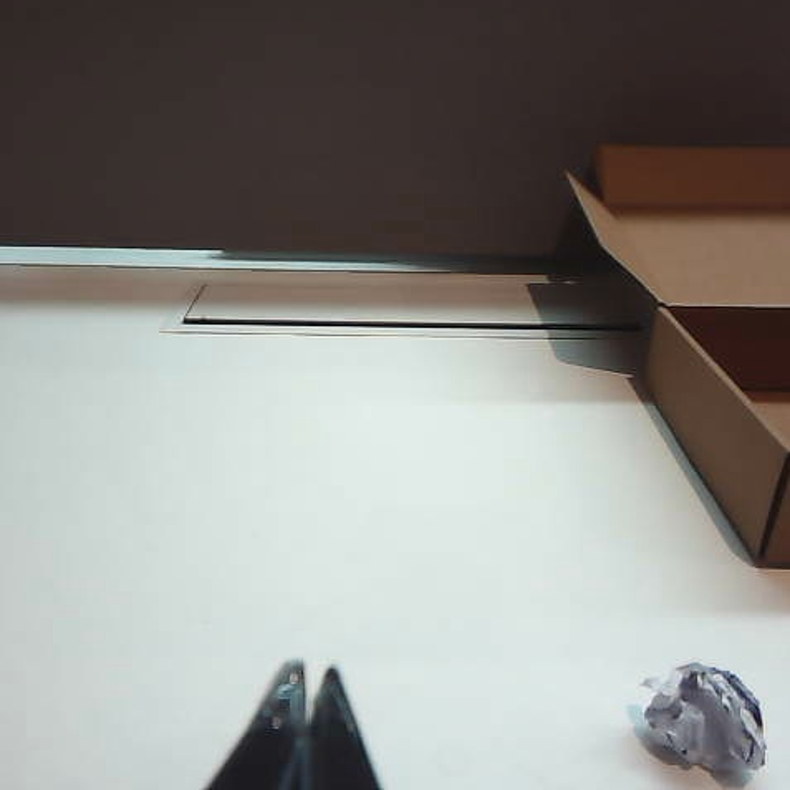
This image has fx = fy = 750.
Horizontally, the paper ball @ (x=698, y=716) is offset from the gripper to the right.
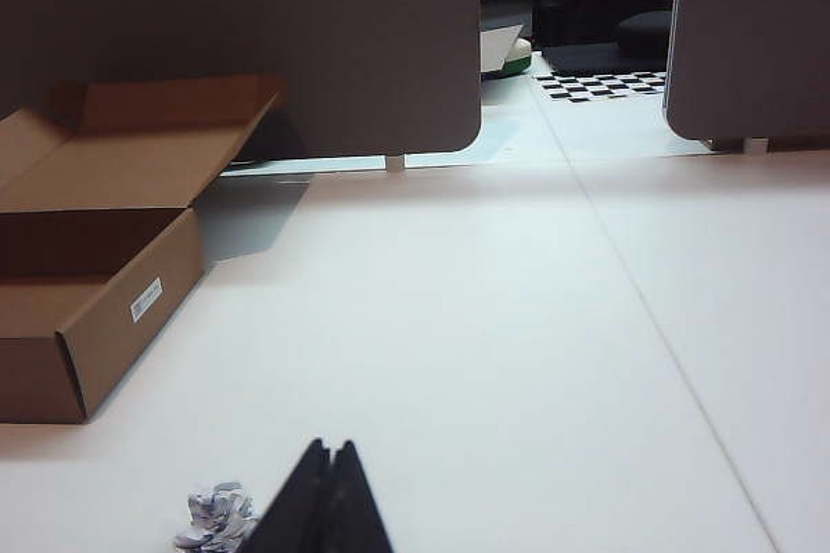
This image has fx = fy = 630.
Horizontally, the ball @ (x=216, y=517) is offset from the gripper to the left.
